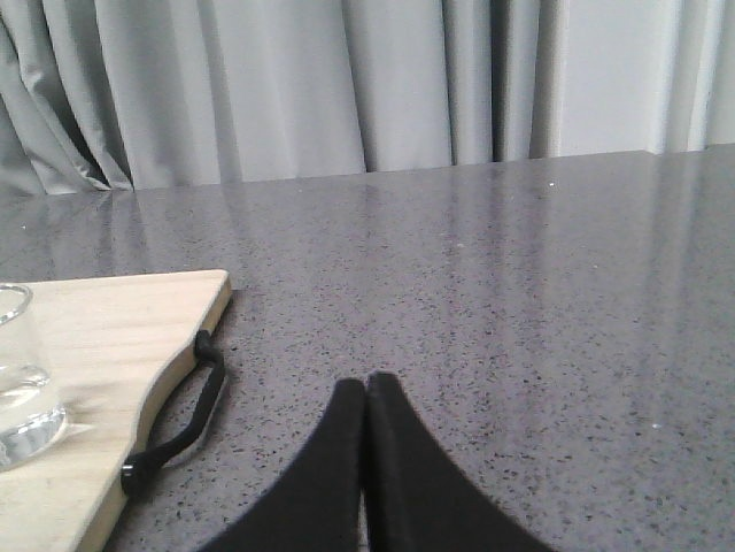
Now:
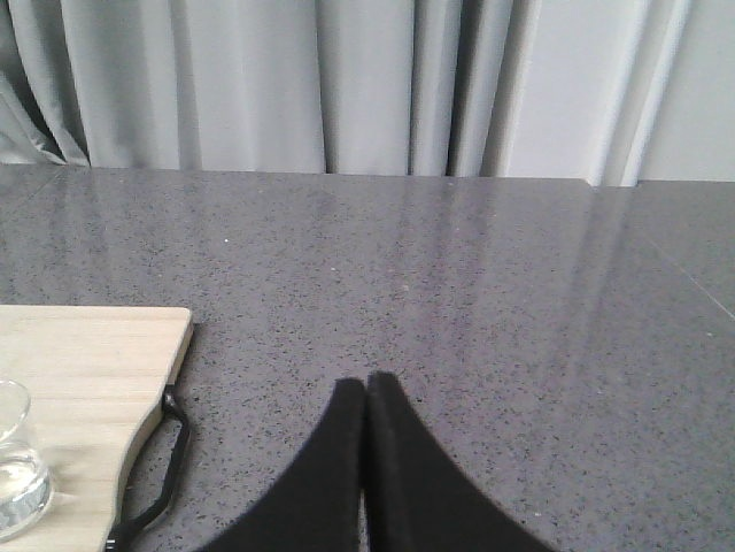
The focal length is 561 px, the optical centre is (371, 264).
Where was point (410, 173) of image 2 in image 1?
[454, 163]
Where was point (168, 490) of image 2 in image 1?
[197, 425]
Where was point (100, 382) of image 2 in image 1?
[128, 331]
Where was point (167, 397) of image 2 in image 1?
[200, 342]
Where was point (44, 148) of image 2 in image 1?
[88, 175]
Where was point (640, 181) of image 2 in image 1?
[708, 145]
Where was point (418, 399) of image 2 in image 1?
[487, 332]
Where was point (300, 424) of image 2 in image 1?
[351, 362]
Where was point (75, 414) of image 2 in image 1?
[98, 358]
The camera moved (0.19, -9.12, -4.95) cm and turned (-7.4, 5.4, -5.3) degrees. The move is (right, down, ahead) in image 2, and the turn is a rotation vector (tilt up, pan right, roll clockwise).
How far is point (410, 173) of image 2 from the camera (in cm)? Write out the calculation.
Same point in image 1: (454, 163)
Lens distortion: small
Without the rotation = (454, 163) rotated by (7.4, -5.4, 5.3) degrees = (415, 93)
Shift in y = 93 - 173 = -80 px
Pixels from centre = 93 - 264 = -171 px
Depth = (focal length · move down - pixels from centre · move ahead) / shift = (561 · (-9.12) - (-171) · (-4.95)) / (-80) = (-5116.32 - 846.45) / (-80) = -5962.77 / (-80) = 74.5 cm
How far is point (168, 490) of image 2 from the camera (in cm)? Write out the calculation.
Same point in image 1: (197, 425)
Lens distortion: small
Without the rotation = (197, 425) rotated by (7.4, -5.4, 5.3) degrees = (132, 334)
Shift in y = 334 - 490 = -156 px
Pixels from centre = 334 - 264 = 70 px
Depth = (focal length · move down - pixels from centre · move ahead) / shift = (561 · (-9.12) - 70 · (-4.95)) / (-156) = (-5116.32 - (-346.5)) / (-156) = -4769.82 / (-156) = 30.6 cm
